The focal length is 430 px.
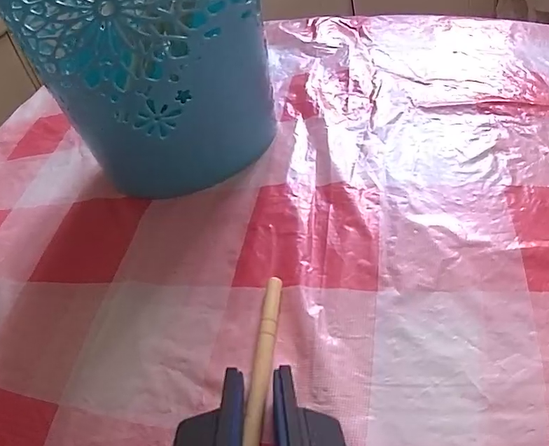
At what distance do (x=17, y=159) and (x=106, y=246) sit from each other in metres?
0.161

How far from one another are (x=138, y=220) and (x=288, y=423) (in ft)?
0.446

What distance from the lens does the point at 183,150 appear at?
189 millimetres

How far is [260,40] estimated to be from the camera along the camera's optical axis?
0.190m

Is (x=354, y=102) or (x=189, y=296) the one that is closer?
(x=189, y=296)

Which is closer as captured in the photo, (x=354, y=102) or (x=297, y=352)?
(x=297, y=352)

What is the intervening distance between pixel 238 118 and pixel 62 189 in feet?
0.400

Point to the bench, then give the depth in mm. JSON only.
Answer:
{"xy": [470, 257], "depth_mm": 146}

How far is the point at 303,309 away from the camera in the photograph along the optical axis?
0.476 feet

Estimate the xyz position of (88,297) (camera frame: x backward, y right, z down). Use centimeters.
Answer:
(-17.1, -8.0, 3.0)

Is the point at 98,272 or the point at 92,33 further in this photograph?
the point at 98,272

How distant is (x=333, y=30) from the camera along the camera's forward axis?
0.318 m

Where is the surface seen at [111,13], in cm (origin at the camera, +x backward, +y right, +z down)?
(-13.7, -5.8, -7.8)

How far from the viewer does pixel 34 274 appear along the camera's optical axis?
189 millimetres

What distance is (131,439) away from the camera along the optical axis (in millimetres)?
121

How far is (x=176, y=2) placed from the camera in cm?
14.3

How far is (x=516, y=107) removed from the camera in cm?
20.7

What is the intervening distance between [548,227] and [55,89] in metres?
0.217
